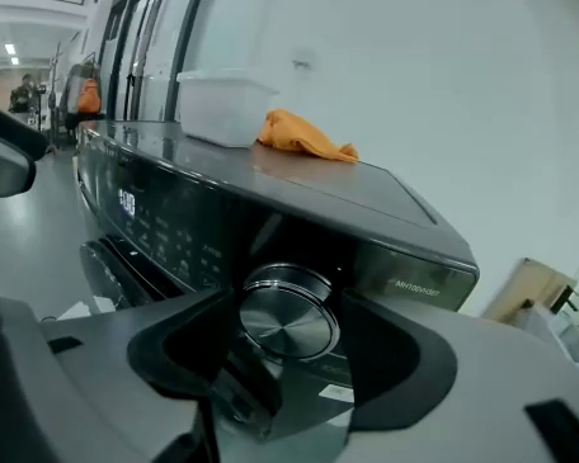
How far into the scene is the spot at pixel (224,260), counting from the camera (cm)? 12.8cm
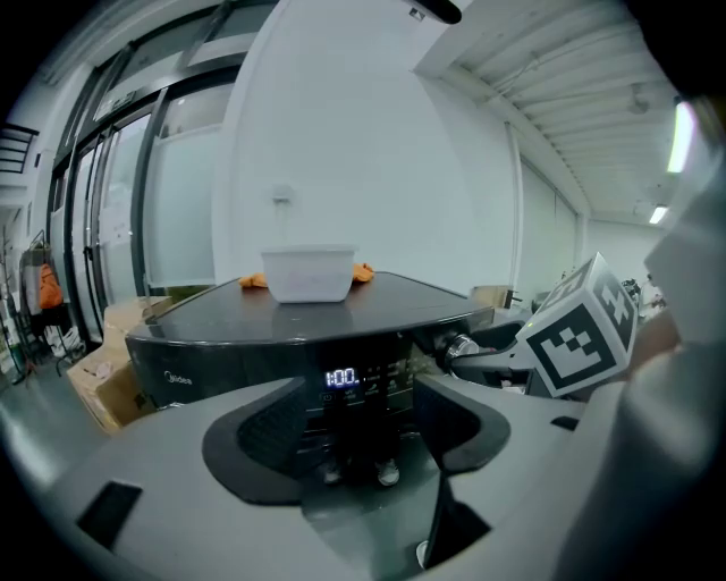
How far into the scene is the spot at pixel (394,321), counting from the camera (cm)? 21.1cm
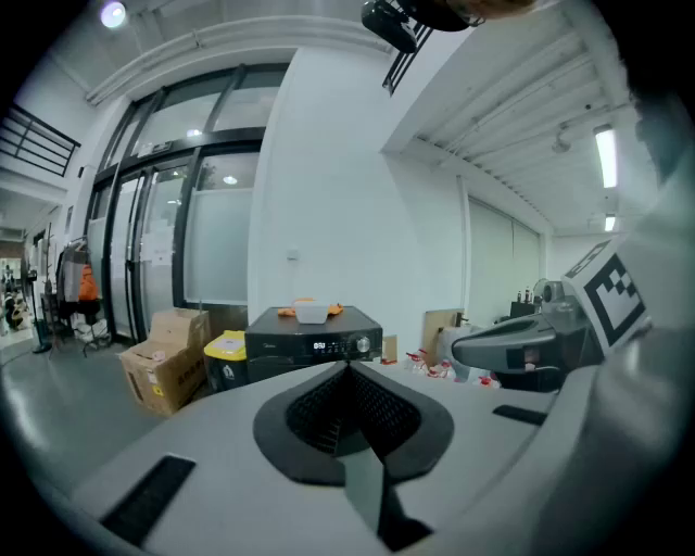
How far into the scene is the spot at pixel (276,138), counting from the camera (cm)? 122.3cm
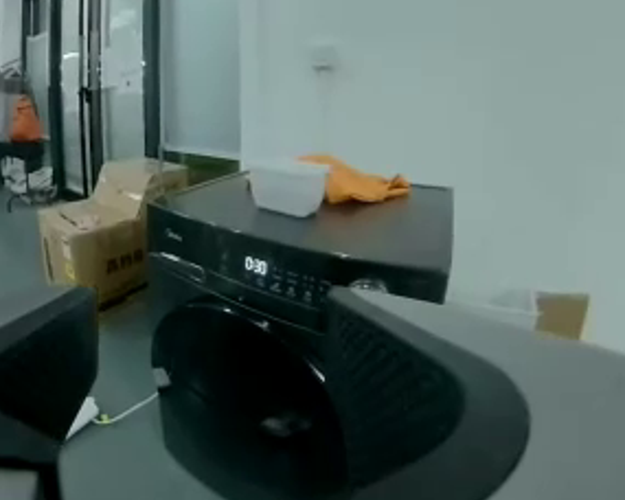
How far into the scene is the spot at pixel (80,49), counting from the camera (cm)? 197.4cm
